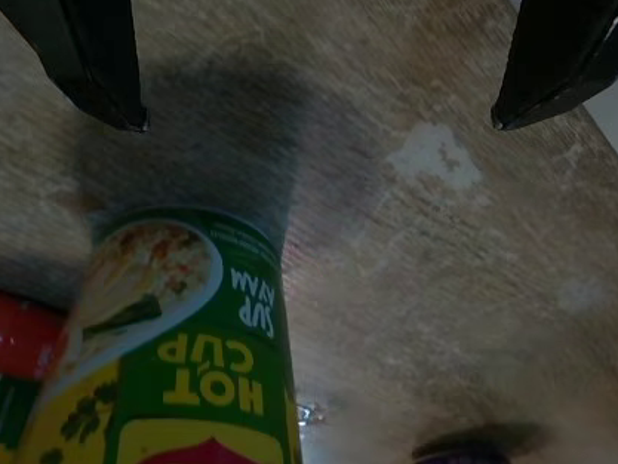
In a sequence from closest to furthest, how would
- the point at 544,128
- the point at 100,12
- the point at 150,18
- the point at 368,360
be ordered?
the point at 100,12
the point at 150,18
the point at 544,128
the point at 368,360

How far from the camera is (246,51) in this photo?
147mm

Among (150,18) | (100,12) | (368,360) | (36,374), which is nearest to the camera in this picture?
(100,12)

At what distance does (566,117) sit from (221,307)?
112 millimetres

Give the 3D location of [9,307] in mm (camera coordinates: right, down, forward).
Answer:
(-116, 29, 221)

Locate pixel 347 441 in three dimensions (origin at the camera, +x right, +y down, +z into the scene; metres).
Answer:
(0.023, 0.130, 0.374)

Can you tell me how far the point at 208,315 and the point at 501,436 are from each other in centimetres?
27.3

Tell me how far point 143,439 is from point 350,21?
0.112m

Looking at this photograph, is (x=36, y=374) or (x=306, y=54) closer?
(x=306, y=54)

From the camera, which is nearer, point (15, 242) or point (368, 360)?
point (15, 242)

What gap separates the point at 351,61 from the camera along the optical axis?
151 mm

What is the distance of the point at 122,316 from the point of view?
16.3cm

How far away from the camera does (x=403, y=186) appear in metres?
0.190

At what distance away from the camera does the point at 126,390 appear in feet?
0.482

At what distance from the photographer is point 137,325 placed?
0.160m

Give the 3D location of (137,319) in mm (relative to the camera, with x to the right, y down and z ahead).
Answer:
(-48, 24, 161)

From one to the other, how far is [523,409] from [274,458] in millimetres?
233

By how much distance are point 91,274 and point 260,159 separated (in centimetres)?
6.5

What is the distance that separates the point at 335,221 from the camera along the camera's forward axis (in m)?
0.203

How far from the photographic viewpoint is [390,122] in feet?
0.552

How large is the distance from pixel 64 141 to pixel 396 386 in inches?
8.36

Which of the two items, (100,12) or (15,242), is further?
(15,242)

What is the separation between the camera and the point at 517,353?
11.20 inches
